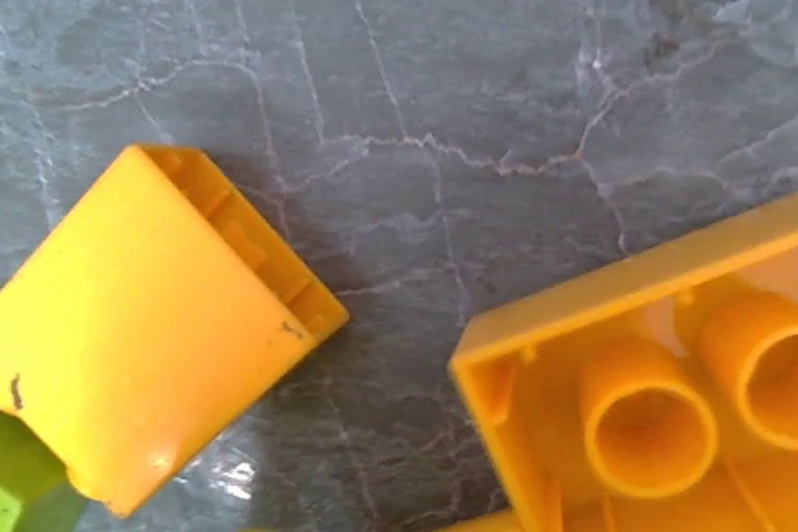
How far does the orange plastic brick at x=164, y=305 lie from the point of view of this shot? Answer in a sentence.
Seen from the camera, the orange plastic brick at x=164, y=305 lies at a depth of 7.7 cm.
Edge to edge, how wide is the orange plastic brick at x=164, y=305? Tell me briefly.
The orange plastic brick at x=164, y=305 measures 4.0 cm across.
